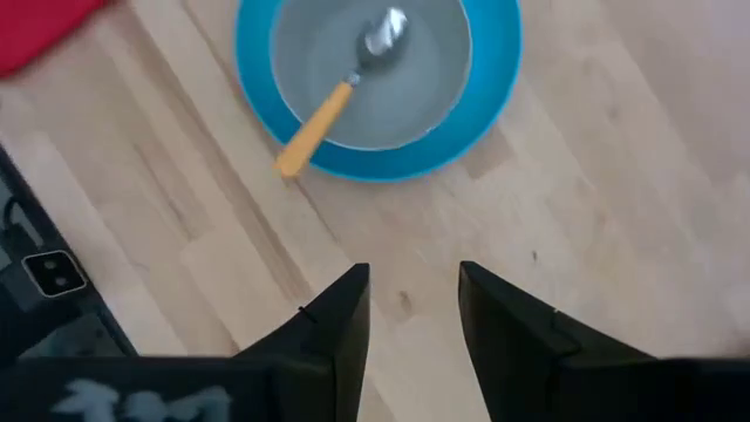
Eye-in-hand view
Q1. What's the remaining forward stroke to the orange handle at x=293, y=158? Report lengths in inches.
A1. 7.1

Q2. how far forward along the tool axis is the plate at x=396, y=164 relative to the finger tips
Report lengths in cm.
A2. 23.7

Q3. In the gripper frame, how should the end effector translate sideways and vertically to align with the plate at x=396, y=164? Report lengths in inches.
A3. right by 0.2, then down by 0.9

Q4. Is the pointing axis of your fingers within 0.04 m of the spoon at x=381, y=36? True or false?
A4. false

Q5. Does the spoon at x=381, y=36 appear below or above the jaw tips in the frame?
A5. above

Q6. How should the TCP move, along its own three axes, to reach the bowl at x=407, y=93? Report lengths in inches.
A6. right by 0.6, then up by 1.4, then forward by 10.6

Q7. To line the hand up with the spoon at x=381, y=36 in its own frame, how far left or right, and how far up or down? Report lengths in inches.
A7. left by 0.3, then up by 3.4

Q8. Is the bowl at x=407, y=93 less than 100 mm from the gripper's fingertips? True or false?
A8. false

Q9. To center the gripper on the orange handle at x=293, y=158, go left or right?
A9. left

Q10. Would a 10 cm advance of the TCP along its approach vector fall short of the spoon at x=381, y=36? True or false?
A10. true

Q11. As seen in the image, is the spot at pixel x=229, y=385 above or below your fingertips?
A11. below

